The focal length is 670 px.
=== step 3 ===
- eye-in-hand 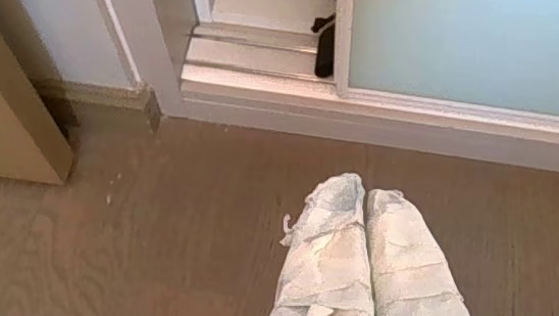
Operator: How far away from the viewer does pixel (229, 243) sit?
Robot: About 79.0 cm
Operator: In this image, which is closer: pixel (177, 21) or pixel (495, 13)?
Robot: Pixel (495, 13)
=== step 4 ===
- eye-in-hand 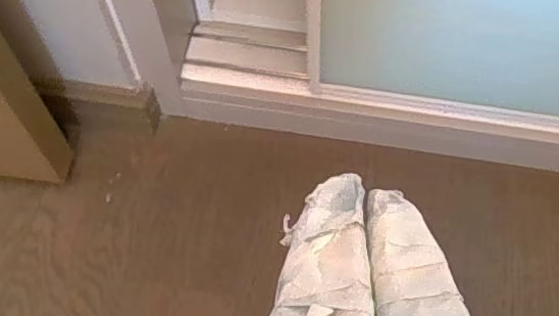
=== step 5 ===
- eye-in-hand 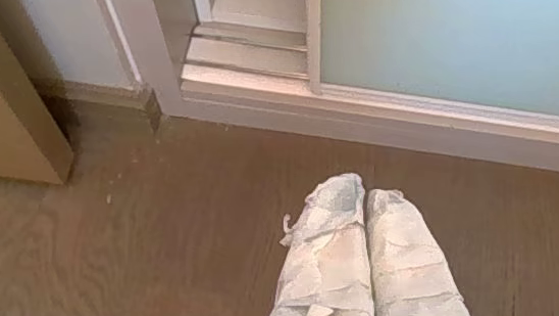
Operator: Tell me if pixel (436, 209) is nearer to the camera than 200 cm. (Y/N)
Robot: Y
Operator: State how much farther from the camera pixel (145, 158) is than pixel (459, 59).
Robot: About 14.4 cm
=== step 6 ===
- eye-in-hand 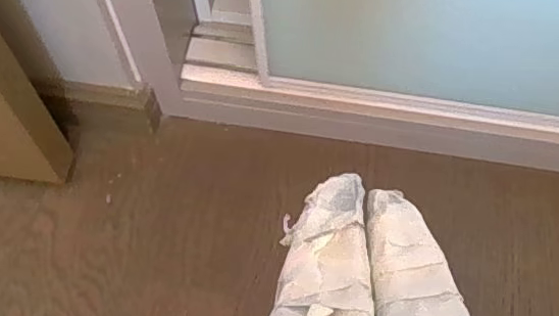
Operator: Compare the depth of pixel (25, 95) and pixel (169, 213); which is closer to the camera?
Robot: Pixel (25, 95)
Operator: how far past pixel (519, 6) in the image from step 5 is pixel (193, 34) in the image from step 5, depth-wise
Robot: About 23.0 cm
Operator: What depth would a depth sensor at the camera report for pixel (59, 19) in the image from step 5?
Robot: About 71.8 cm
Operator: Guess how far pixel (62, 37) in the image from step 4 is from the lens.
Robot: About 74.6 cm
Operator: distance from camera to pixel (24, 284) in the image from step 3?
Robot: About 77.3 cm
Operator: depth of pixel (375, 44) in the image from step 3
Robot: About 71.7 cm
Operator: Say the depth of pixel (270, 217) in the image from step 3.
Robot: About 80.5 cm
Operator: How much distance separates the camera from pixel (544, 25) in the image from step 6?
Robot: About 64.3 cm
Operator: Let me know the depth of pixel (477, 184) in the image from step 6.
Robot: About 81.8 cm
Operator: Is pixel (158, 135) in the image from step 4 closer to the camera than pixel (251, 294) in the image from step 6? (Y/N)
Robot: N
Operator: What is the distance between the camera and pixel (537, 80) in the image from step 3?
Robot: About 71.5 cm
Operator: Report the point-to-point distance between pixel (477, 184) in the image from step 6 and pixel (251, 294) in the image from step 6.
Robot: About 31.2 cm
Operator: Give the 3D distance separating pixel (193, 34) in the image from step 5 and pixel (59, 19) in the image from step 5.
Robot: About 18.7 cm
